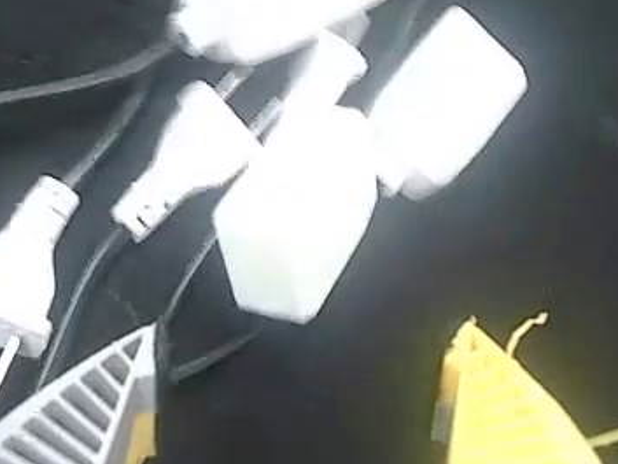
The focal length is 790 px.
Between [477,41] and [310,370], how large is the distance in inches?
4.17

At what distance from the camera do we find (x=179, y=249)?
0.19 meters

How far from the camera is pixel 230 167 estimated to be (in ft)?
0.64

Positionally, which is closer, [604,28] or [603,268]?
[603,268]

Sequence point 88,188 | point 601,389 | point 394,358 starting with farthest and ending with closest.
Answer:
1. point 601,389
2. point 394,358
3. point 88,188

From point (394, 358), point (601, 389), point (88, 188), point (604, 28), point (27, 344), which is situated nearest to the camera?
point (27, 344)

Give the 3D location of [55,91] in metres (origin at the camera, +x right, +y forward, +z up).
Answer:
(-0.061, 0.187, 0.034)

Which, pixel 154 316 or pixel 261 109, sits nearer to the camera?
pixel 154 316

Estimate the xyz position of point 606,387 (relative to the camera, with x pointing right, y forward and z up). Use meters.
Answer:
(0.087, 0.243, -0.046)

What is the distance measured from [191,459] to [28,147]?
0.08 m

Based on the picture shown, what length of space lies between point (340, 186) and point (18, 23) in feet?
0.29

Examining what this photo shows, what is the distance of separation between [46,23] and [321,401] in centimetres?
11.6

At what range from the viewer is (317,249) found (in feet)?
0.58

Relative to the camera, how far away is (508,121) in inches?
10.23

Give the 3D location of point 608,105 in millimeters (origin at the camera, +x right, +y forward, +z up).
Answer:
(103, 285, 43)

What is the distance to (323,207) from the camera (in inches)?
7.00

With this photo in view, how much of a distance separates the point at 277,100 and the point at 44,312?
8.6 cm

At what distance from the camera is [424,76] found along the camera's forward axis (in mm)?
223

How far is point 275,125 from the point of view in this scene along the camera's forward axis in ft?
0.68

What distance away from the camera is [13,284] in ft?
0.54

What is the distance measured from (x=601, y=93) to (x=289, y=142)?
0.14m

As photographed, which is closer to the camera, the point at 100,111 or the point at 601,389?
the point at 100,111

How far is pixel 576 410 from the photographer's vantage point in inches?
9.23
